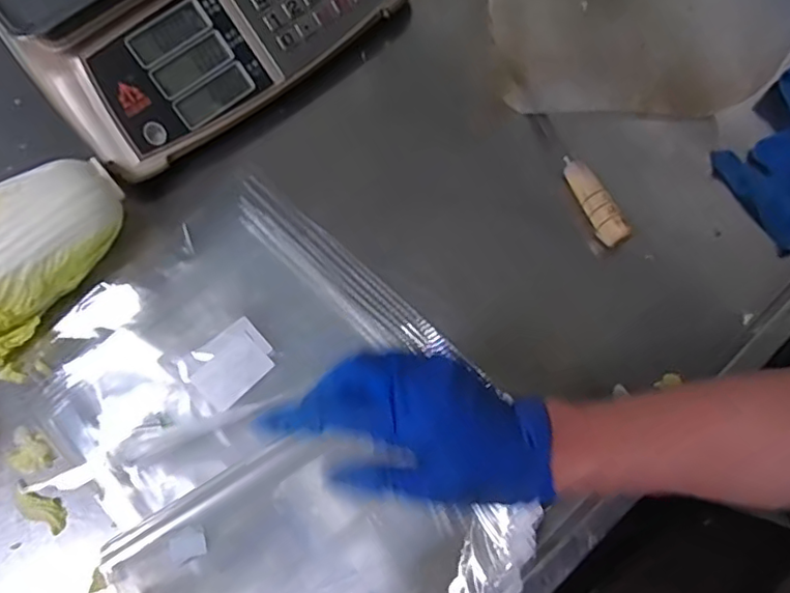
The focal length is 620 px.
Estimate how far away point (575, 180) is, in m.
0.57
